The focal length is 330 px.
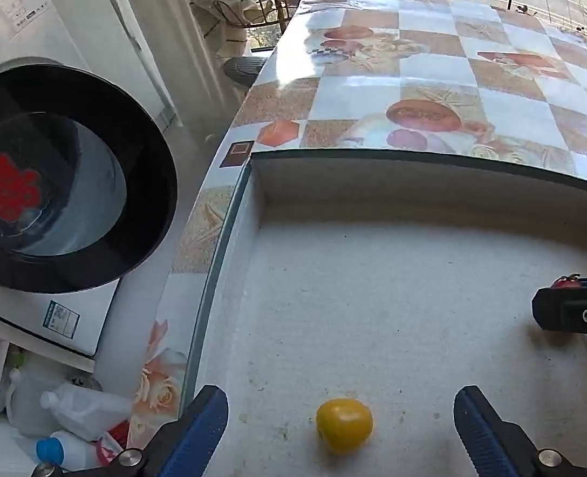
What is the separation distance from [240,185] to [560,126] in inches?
9.68

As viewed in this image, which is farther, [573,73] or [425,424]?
[573,73]

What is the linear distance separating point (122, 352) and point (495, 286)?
0.881 metres

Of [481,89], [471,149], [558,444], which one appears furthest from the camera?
[481,89]

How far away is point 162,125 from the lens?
1245mm

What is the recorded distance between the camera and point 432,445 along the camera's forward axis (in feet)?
0.350

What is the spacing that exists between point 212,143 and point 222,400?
1.146 m

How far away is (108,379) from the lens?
738 millimetres

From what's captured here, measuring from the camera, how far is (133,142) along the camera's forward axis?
1.353 ft

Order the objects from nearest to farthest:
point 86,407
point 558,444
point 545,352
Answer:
point 558,444
point 545,352
point 86,407

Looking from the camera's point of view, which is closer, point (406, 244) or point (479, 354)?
point (479, 354)

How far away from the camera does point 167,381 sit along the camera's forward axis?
0.152 meters

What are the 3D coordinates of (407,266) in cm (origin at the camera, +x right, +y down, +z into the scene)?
(5.5, 1.3, 15.4)

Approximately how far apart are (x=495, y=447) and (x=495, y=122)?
22.2cm

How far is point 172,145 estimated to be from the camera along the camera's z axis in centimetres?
120.3

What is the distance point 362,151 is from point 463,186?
5.6 centimetres

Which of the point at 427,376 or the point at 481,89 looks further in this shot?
the point at 481,89

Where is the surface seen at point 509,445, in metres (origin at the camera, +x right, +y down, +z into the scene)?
(0.054, 0.051, 0.059)

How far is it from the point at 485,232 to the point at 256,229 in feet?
0.403

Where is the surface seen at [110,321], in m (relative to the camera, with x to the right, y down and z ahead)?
(-0.522, 0.207, 0.818)

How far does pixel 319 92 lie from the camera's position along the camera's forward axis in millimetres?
252

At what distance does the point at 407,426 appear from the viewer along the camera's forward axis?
11.4 centimetres

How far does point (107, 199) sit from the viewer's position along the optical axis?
55.0cm
